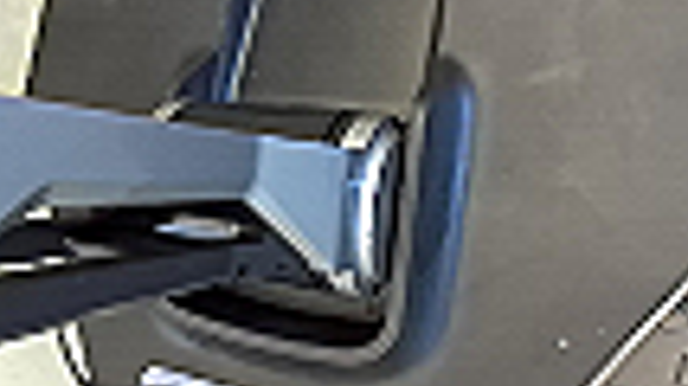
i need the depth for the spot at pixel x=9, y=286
17.6 centimeters
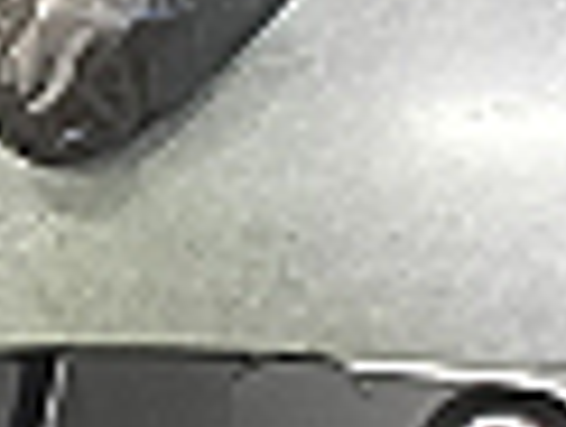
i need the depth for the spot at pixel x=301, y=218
88.2 centimeters
